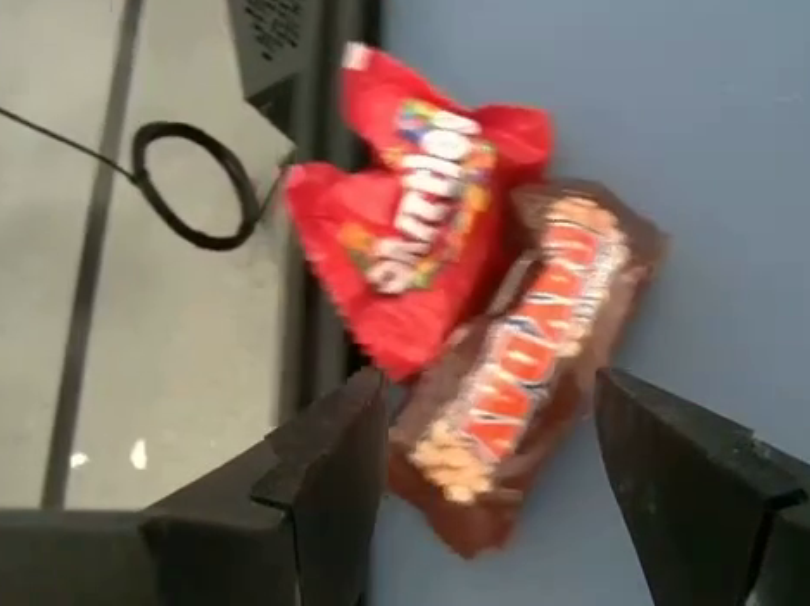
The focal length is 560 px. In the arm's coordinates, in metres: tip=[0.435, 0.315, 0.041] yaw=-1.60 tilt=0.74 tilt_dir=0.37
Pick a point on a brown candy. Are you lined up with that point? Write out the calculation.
Brown candy: pixel (487, 416)
Going straight down, the gripper lands at: (508, 402)
Error right in the picture ≈ -0.005 m
Error up in the picture ≈ -0.002 m
Picture right, in the arm's axes = (cos(yaw), sin(yaw)) = (cos(-1.60), sin(-1.60)) = (-0.029, -1.000)
Picture up, in the arm's axes = (-sin(yaw), cos(yaw)) = (1.000, -0.029)
Move = error right · picture right + error up · picture up = -0.005 · (-0.029, -1.000) + (-0.002) · (1.000, -0.029) = (-0.002, 0.005) m
Goal = tip + move = (0.435, 0.315) + (-0.002, 0.005) = (0.433, 0.320) m
Length of the move = √((-0.002)² + 0.005²) = 0.005 m
Lined up (within 0.02 m)? 0.005 < 0.02, so yes
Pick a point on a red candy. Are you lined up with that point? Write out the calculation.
Red candy: pixel (399, 223)
Going straight down, the gripper lands at: (508, 402)
Error right in the picture ≈ -0.023 m
Error up in the picture ≈ 0.041 m
Picture right, in the arm's axes = (cos(yaw), sin(yaw)) = (cos(-1.60), sin(-1.60)) = (-0.029, -1.000)
Picture up, in the arm's axes = (-sin(yaw), cos(yaw)) = (1.000, -0.029)
Move = error right · picture right + error up · picture up = -0.023 · (-0.029, -1.000) + 0.041 · (1.000, -0.029) = (0.042, 0.022) m
Goal = tip + move = (0.435, 0.315) + (0.042, 0.022) = (0.477, 0.337) m
Length of the move = √(0.042² + 0.022²) = 0.047 m
Lined up (within 0.02 m)? 0.047 ≥ 0.02, so no
